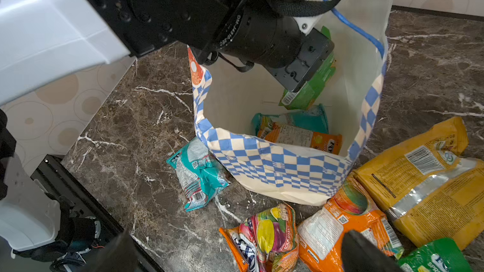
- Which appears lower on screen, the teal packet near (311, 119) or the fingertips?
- the fingertips
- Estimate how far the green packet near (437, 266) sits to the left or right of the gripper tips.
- right: 0.254 metres
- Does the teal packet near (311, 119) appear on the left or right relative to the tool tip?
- right
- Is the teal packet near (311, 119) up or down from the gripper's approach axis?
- down
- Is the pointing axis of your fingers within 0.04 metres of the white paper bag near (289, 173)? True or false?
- false
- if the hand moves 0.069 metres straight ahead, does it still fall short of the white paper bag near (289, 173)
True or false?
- true
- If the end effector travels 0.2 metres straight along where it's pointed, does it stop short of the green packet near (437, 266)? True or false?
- false
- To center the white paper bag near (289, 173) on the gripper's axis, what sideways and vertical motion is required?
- right: 0.053 metres and down: 0.061 metres
